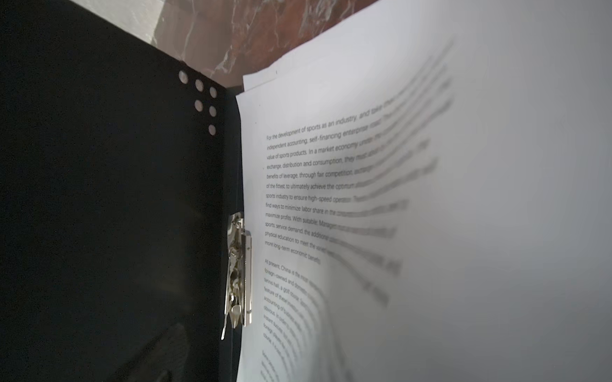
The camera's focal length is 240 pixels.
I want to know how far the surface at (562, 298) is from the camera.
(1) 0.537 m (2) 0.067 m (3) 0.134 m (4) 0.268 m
(2) 0.067 m

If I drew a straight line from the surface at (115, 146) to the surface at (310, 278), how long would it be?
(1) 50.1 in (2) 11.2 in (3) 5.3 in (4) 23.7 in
(3) 5.3 in

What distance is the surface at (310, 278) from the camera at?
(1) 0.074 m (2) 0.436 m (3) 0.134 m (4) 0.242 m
(3) 0.134 m

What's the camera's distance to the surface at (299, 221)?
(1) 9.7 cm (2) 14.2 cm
(2) 14.2 cm

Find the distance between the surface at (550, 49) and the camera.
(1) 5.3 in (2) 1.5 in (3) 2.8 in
(3) 2.8 in

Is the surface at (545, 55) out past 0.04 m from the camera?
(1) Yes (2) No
(1) Yes

